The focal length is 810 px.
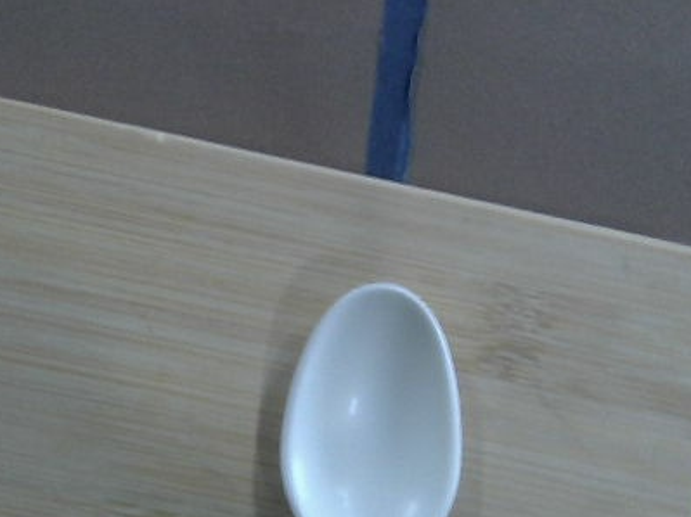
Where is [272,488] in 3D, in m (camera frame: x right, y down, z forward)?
(-0.014, 0.045, 0.154)

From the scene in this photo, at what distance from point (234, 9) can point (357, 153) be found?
4.2 cm

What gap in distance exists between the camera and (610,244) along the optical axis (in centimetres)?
16.7

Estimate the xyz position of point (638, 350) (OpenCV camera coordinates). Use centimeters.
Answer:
(5.9, 1.9, 16.5)

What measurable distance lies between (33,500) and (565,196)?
0.129 meters

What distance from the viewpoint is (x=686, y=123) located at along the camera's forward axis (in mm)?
189

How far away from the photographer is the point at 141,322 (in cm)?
15.6

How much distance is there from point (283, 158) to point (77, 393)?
0.221ft

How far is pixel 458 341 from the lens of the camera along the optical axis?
0.162 m

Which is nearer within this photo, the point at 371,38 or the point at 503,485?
the point at 503,485

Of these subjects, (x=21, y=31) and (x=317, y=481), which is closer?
(x=317, y=481)

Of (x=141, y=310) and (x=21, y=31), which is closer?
(x=141, y=310)

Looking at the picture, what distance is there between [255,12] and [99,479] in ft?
0.350

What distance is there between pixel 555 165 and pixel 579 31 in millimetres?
31

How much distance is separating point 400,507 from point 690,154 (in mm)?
104

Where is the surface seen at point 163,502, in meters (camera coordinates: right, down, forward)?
(-0.035, 0.047, 0.152)

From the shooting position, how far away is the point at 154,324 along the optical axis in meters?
0.157

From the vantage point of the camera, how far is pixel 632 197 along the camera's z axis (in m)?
0.185

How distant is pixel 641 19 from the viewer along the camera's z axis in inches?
7.56

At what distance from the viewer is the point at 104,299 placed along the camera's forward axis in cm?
15.6

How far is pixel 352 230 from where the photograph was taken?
0.163 metres
